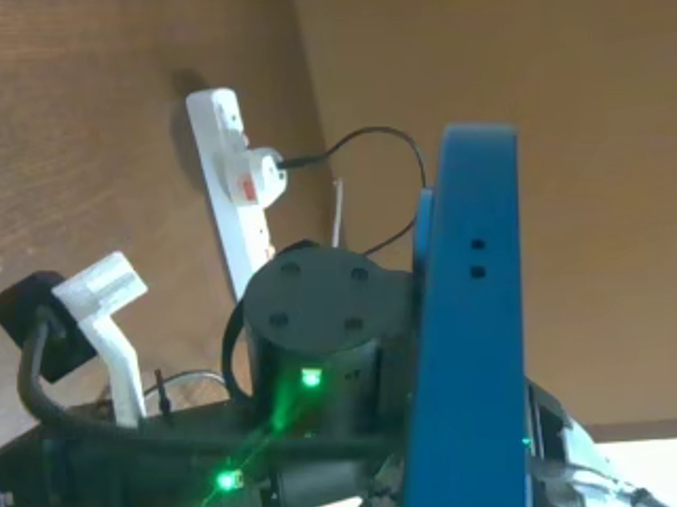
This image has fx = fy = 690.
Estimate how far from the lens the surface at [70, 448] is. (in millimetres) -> Roughly 281 mm from the viewpoint.
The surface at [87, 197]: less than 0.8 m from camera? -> yep
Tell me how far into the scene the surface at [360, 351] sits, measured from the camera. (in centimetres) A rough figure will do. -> Approximately 25 cm.
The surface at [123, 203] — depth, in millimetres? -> That's 518 mm.
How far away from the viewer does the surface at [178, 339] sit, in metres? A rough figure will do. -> It's roughly 0.56 m from the lens.
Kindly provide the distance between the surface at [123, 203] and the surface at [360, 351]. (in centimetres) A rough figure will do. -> Roughly 32 cm in a straight line.
